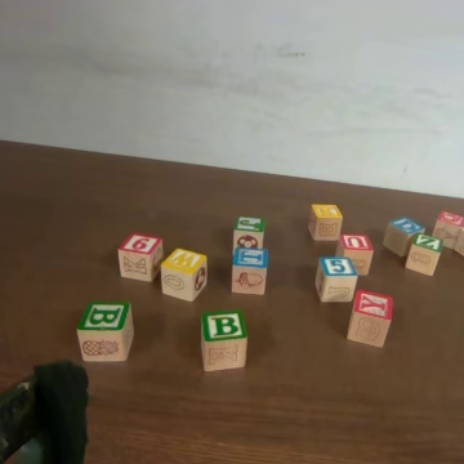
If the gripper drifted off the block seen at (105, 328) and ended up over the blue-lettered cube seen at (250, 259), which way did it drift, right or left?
right
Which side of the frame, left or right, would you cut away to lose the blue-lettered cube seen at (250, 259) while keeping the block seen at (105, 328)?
right
